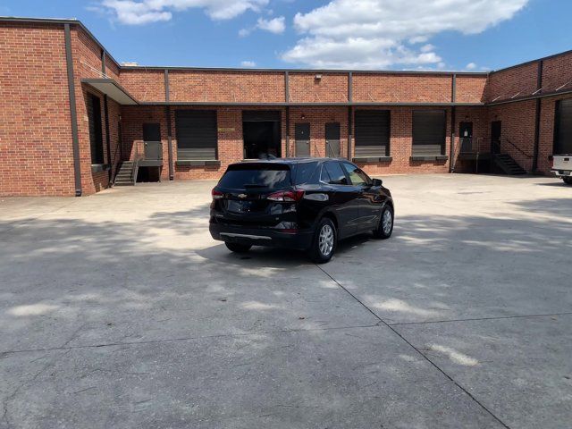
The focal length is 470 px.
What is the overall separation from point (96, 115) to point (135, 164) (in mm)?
4243

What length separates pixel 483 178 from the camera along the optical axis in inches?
934

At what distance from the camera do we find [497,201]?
14023 mm

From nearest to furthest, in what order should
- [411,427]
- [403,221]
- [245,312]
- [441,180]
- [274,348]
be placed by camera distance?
[411,427]
[274,348]
[245,312]
[403,221]
[441,180]

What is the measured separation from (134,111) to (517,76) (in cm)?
2087

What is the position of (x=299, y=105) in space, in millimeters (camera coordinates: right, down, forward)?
(753, -5954, 25547)

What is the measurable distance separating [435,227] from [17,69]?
14158mm

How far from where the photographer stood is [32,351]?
389 cm

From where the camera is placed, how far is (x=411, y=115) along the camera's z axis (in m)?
27.5

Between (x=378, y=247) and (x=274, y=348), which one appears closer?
(x=274, y=348)

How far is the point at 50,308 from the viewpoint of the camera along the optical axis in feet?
16.3

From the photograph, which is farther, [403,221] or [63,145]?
[63,145]

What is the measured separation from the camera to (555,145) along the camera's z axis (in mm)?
23562

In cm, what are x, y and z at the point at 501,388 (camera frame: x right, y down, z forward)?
(148, 120, 323)

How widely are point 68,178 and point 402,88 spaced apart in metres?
18.8

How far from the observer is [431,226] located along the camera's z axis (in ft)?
32.8

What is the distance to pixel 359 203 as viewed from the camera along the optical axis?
7781 mm

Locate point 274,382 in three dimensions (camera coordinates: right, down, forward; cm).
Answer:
(-8, 119, 335)

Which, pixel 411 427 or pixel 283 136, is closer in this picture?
pixel 411 427

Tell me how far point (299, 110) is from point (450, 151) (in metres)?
9.54

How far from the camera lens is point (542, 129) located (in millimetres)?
24078

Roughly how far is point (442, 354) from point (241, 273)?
3.22 meters

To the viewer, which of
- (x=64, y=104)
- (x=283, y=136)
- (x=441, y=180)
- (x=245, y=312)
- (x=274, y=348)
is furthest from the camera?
(x=283, y=136)
